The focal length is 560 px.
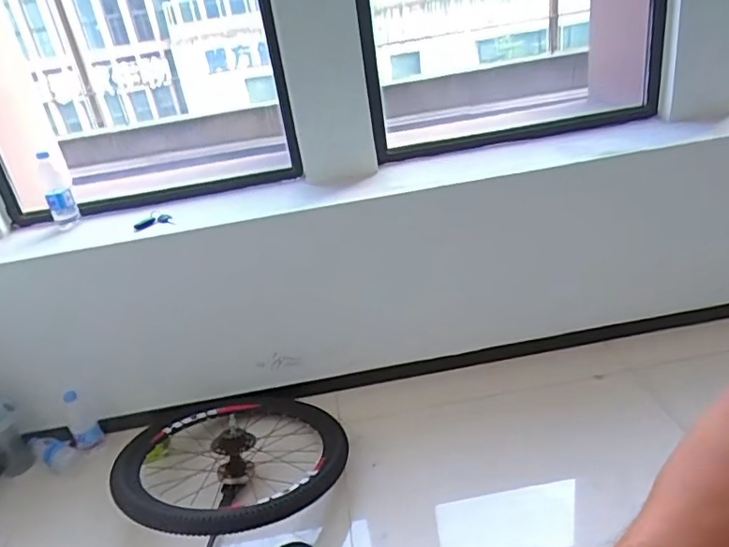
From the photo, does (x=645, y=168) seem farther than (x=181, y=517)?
Yes

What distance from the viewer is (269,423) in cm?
145.0

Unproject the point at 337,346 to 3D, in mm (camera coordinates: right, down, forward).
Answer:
(-75, 205, 1595)

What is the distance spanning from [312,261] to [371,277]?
0.175m

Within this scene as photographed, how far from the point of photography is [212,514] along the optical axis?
42.25 inches

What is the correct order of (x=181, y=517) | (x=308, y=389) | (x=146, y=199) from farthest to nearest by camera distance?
(x=308, y=389) → (x=146, y=199) → (x=181, y=517)

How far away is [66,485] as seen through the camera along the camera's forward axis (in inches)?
54.94

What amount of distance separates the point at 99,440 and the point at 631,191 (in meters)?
1.487

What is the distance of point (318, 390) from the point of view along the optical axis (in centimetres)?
159.5

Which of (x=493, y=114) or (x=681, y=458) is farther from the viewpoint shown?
(x=493, y=114)

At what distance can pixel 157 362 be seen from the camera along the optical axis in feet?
4.915

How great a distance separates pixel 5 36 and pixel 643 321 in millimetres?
1997

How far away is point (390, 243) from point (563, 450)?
839 millimetres

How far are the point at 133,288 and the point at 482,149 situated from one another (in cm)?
96.8

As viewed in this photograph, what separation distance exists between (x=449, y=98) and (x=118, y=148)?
4.187 ft

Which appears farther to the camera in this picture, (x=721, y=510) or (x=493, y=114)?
(x=493, y=114)

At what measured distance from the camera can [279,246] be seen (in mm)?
1412

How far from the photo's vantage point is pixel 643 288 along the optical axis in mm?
1609

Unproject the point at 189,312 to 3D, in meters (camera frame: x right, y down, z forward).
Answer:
(-0.452, 0.101, 1.460)

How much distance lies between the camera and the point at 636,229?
4.920 ft

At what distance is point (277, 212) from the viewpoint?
1338mm

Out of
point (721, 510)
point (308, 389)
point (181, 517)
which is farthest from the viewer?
point (308, 389)

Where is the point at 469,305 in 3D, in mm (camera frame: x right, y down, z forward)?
(298, 91, 1595)
